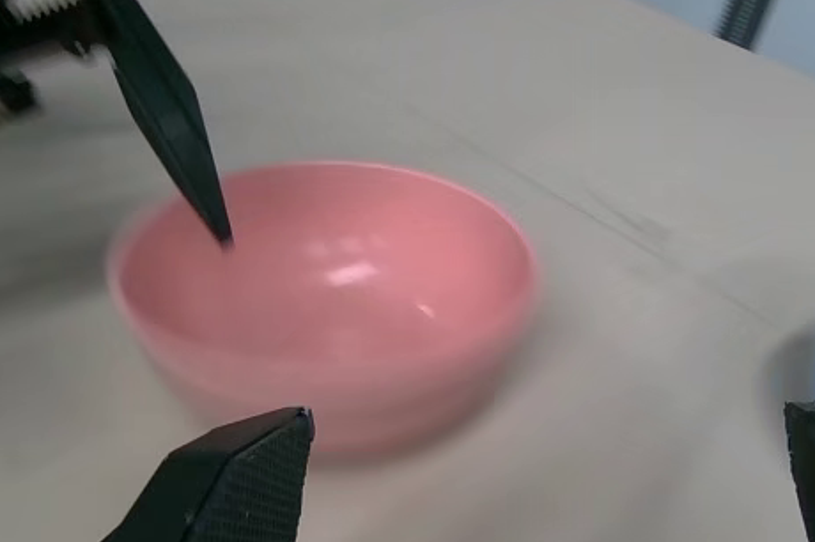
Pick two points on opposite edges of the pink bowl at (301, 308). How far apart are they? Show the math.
True size ≈ 13.1 cm
Edges: (119, 308), (532, 308)
Size in pixels = 532 − 119 = 413 px
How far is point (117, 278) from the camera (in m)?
0.210
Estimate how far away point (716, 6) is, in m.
0.853
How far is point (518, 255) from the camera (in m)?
0.269
